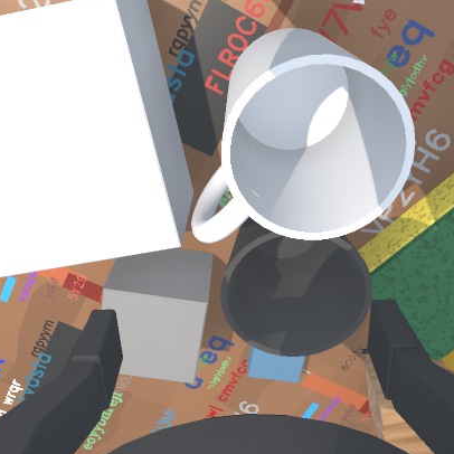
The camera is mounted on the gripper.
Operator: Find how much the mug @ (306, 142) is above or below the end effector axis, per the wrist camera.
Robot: 0.8 inches up
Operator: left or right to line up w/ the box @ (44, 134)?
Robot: Left
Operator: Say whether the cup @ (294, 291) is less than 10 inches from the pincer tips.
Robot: Yes
